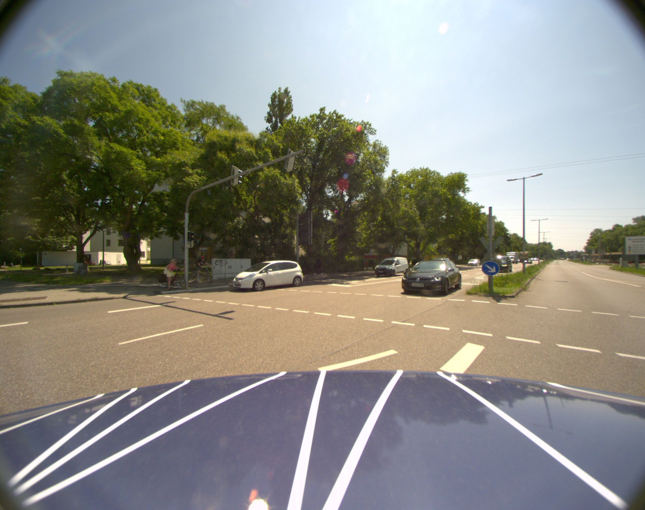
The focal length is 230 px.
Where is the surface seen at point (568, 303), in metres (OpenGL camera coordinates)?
(8.84, -1.67, -8.17)

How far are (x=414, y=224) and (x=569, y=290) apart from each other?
2433 centimetres

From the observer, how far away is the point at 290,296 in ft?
33.3

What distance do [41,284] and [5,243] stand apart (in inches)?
1678

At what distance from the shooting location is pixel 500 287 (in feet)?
34.2

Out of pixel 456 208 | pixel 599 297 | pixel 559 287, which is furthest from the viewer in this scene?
pixel 456 208

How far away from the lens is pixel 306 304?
824cm

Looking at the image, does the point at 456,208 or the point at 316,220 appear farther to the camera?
the point at 456,208

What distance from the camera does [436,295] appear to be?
9.71 meters

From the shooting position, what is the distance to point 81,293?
10.9 metres

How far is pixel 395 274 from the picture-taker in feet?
68.3

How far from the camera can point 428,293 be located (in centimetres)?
1028

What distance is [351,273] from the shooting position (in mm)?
23542

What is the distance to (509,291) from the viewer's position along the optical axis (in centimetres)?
901

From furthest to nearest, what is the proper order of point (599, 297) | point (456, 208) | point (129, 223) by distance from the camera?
1. point (456, 208)
2. point (129, 223)
3. point (599, 297)

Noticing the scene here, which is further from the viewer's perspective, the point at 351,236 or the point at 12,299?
the point at 351,236

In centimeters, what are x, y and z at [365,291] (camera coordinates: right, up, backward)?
(201, -166, -1097)

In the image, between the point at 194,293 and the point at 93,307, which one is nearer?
the point at 93,307

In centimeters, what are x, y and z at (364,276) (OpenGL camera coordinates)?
(403, -184, -2229)

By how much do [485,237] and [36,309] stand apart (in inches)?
3178

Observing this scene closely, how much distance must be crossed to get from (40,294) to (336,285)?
47.9 ft

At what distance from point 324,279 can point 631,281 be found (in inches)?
862

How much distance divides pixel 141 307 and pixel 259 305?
4.28 metres
